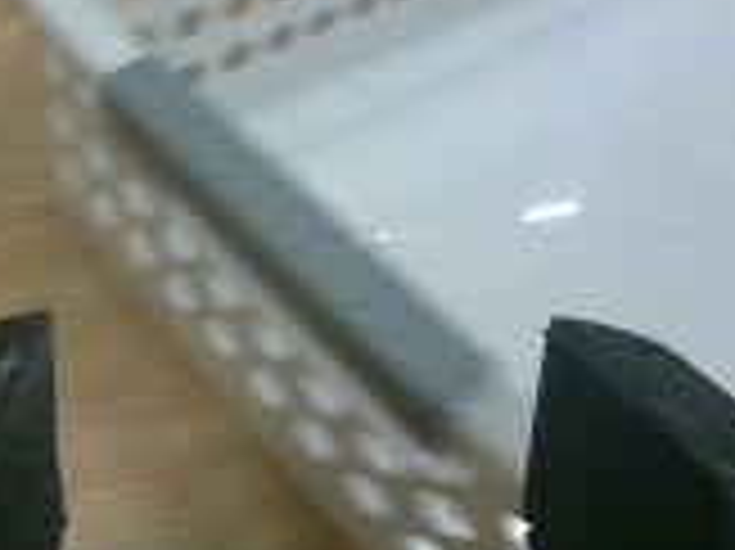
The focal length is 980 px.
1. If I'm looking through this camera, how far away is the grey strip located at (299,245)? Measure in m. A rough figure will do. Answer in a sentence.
Looking through the camera, the grey strip located at (299,245) is about 0.15 m away.
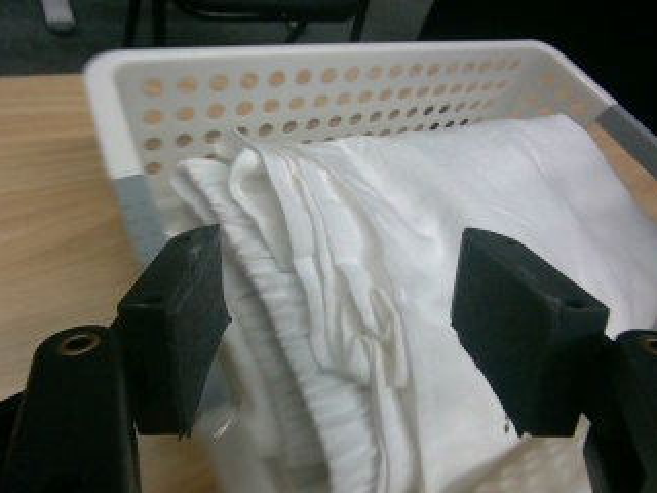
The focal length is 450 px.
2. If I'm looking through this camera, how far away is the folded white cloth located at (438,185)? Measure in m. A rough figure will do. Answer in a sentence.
Looking through the camera, the folded white cloth located at (438,185) is about 0.20 m away.
